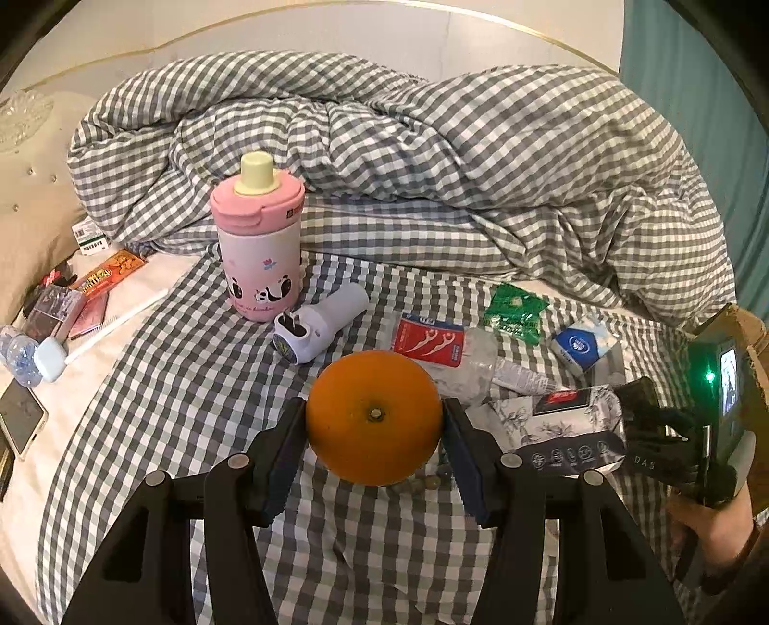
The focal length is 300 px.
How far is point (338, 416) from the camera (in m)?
0.096
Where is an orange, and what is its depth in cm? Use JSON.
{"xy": [374, 417], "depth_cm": 9.5}
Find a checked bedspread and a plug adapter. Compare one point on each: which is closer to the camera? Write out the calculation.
Checked bedspread: pixel (202, 385), depth ≈ 21.9 cm
Plug adapter: pixel (317, 327), depth ≈ 24.5 cm
Depths: 21.9 < 24.5
Answer: checked bedspread
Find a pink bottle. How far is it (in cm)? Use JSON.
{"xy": [260, 241], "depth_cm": 22.2}
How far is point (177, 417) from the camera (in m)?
0.196
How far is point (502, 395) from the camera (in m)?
0.245
